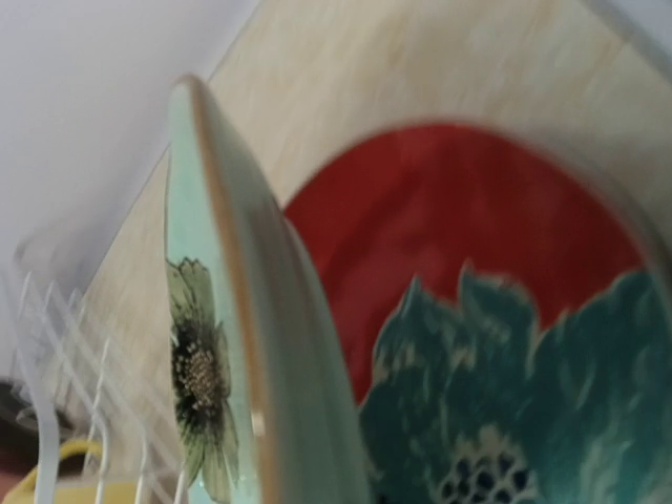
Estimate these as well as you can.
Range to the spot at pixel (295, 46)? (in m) 0.351 m
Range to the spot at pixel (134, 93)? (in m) 0.476 m
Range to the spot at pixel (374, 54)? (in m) 0.285 m
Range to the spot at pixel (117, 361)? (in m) 0.515 m
